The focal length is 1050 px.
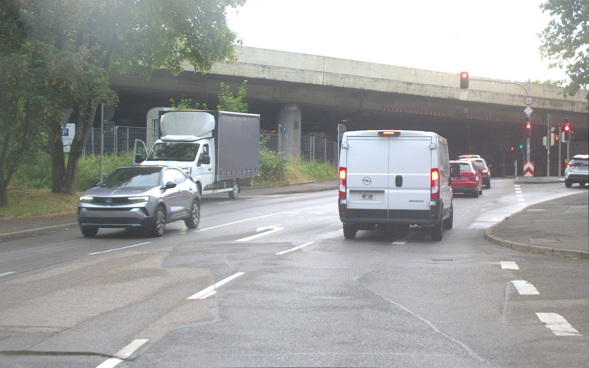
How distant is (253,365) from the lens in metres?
8.29

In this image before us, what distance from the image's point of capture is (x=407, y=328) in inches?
402

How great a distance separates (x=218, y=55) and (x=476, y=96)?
132 ft

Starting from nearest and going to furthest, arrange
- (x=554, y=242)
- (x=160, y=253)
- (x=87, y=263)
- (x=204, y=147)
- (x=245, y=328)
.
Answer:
(x=245, y=328), (x=87, y=263), (x=160, y=253), (x=554, y=242), (x=204, y=147)

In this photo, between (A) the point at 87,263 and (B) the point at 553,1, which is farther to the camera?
(B) the point at 553,1

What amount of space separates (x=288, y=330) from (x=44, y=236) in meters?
14.1

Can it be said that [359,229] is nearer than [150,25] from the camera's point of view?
Yes

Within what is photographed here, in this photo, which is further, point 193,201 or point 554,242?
point 193,201

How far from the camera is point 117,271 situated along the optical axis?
15.4 metres

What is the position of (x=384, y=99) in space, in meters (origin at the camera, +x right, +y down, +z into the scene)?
(6.16, -5.36, 70.05)

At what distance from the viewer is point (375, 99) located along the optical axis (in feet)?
228

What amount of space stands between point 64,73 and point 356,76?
4082 cm

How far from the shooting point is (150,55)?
1416 inches

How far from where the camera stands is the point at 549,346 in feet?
29.8

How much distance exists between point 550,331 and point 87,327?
4431 millimetres

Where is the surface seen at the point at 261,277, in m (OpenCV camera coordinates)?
(-0.43, 1.35, 14.71)

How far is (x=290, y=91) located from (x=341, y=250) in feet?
153

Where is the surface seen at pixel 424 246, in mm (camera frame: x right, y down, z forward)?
(2537, 1272, 20287)

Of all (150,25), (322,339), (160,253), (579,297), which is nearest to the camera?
(322,339)

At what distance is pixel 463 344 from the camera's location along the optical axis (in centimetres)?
932

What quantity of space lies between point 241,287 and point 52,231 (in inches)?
455

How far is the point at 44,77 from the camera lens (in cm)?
2582

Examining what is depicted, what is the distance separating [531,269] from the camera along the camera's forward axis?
15.9m
